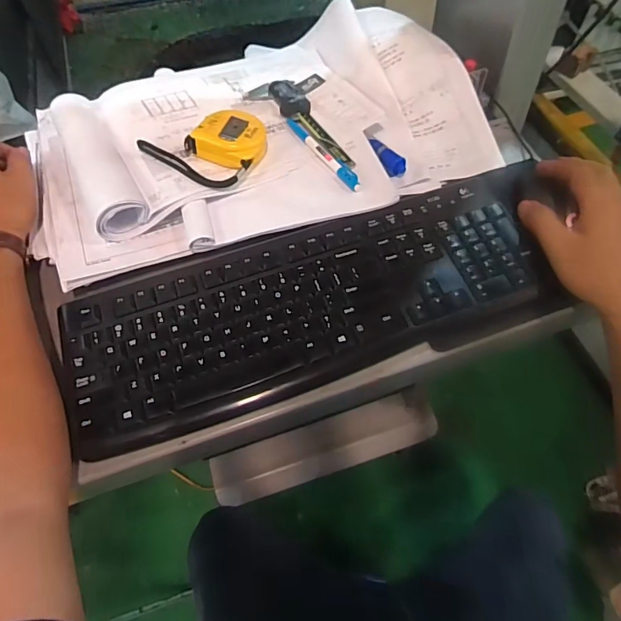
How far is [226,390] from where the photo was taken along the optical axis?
1.217ft

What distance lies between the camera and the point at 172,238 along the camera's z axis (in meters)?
0.439

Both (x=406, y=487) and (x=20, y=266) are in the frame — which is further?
(x=406, y=487)

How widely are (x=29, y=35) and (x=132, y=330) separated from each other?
2184 mm

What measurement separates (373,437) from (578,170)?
104.1 centimetres

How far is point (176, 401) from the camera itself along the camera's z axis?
1.194 ft

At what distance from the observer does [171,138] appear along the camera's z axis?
486 millimetres

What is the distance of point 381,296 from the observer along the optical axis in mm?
399

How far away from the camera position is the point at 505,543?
686 millimetres

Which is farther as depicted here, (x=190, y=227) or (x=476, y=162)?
(x=476, y=162)

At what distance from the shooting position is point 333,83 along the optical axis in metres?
0.549

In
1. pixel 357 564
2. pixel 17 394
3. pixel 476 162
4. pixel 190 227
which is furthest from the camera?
pixel 357 564

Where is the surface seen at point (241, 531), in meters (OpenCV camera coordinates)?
(-0.145, 0.461, 0.924)

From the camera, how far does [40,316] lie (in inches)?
16.68

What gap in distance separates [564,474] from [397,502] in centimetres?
45.5

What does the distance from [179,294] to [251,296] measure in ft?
0.221

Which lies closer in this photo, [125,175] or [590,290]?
[590,290]

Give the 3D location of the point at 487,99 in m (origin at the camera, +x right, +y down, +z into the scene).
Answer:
(0.224, -0.268, 0.562)

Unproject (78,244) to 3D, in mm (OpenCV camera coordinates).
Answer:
(-225, -64, 428)

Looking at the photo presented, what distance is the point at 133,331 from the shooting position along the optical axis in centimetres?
39.1

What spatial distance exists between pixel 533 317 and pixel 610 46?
2.294 metres

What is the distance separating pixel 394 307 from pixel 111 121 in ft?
1.222

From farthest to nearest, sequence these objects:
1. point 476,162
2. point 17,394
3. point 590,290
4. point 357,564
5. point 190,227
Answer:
point 357,564 → point 476,162 → point 190,227 → point 590,290 → point 17,394
